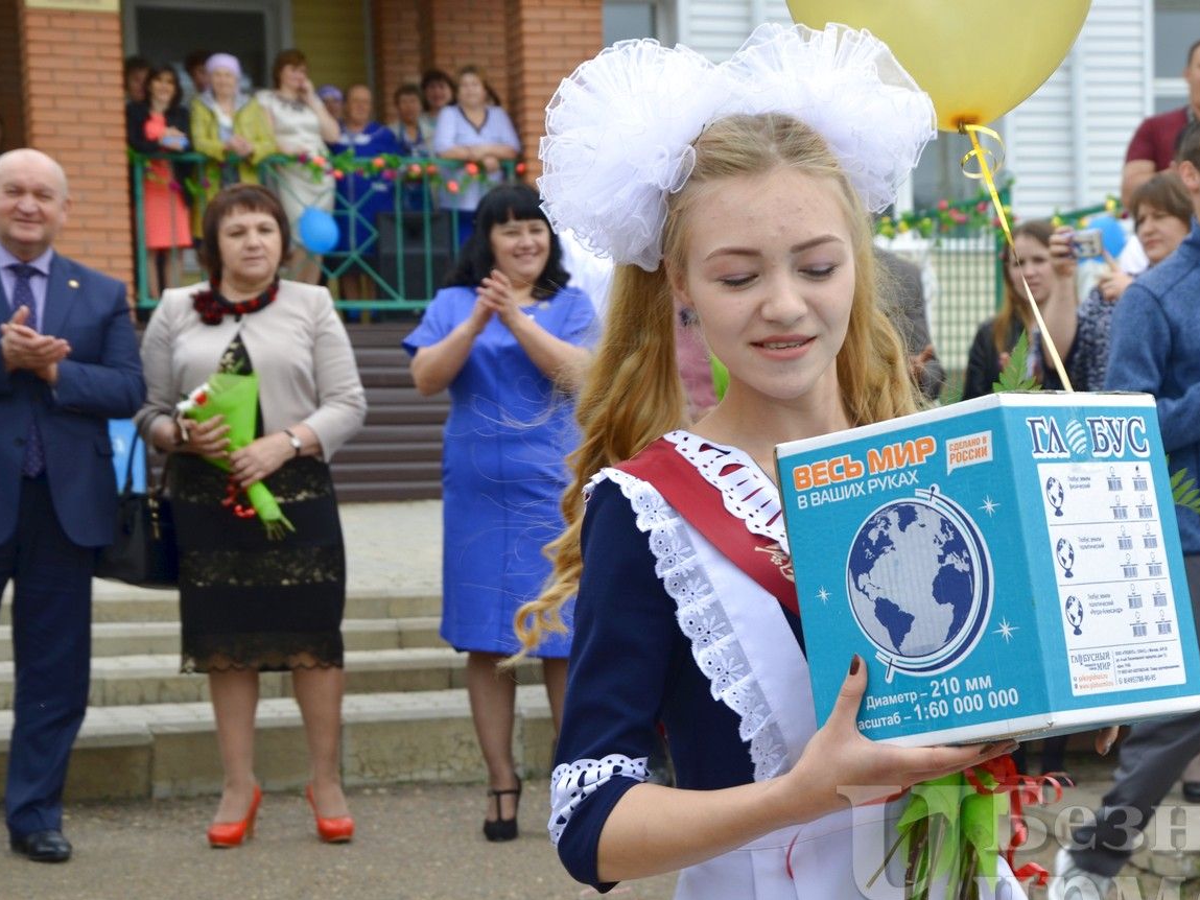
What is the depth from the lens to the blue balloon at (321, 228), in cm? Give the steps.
Opposite edges: (318, 207), (318, 255)
Physical span parallel to the image plane ~ 33.1 cm
Span in the image = 255 - 207 = 48 px
Focal length ~ 1810 px
Depth = focal length * physical span / span in the image = 1810 * 33.1 / 48 = 1248.1 cm
